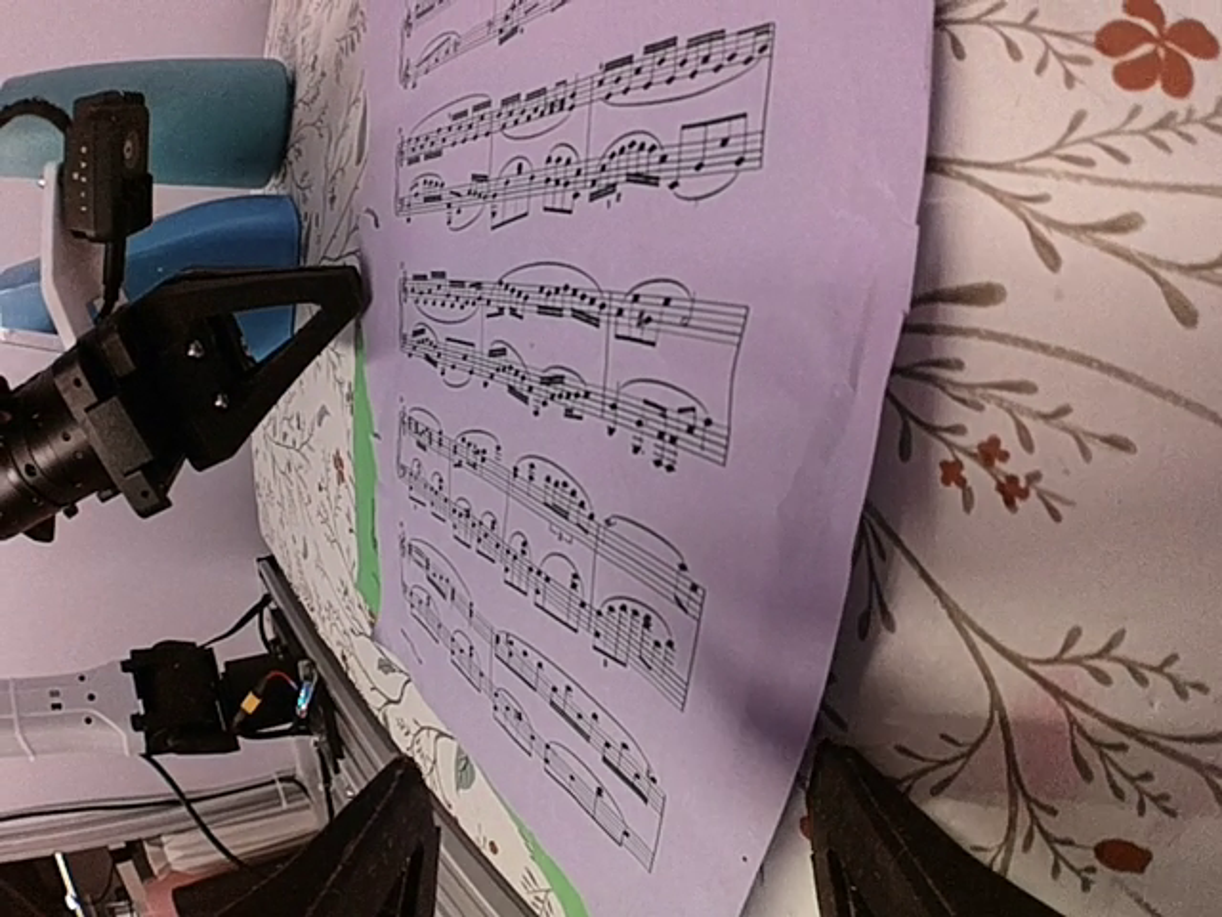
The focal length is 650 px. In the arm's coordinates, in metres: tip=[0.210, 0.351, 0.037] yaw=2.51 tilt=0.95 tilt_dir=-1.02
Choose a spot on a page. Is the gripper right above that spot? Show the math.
Page: at (642, 209)
Going straight down, the gripper lands at: (730, 734)
Offset right in the picture ≈ -0.020 m
Offset up in the picture ≈ 0.094 m
Picture right, in the arm's axes = (cos(yaw), sin(yaw)) = (cos(2.51), sin(2.51)) = (-0.807, 0.590)
Picture up, in the arm's axes = (-sin(yaw), cos(yaw)) = (-0.590, -0.807)
Move = offset right * picture right + offset up * picture up = -0.020 * (-0.807, 0.590) + 0.094 * (-0.590, -0.807) = (-0.039, -0.088) m
Goal = tip + move = (0.210, 0.351) + (-0.039, -0.088) = (0.171, 0.263) m
Distance to move = sqrt((-0.039)^2 + (-0.088)^2) = 0.096 m
Lined up (within 0.02 m)? 0.096 >= 0.02, so no
